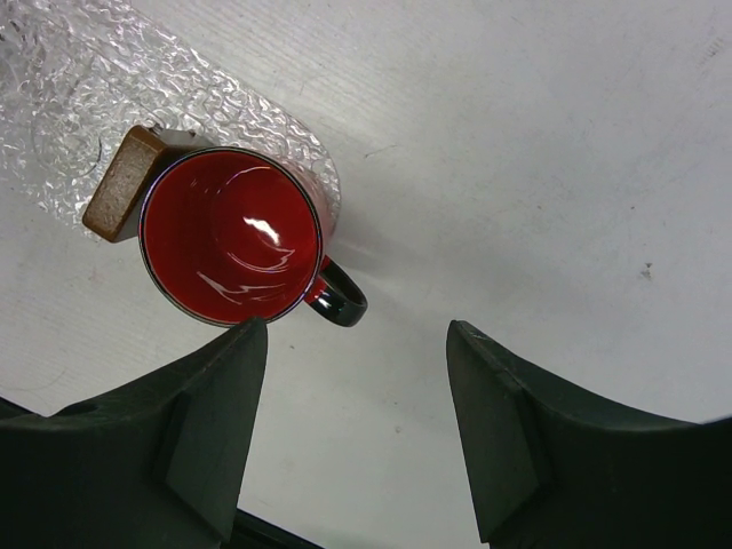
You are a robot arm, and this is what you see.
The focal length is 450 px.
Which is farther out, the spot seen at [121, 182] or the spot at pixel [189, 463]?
spot seen at [121, 182]
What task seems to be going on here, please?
The gripper seems to be approaching a red mug, perhaps to pick it up.
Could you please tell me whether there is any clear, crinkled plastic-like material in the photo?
Yes, at the upper left.
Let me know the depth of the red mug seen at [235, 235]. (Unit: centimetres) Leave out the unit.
29.2
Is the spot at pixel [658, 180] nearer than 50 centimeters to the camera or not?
Yes
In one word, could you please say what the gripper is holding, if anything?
Nothing
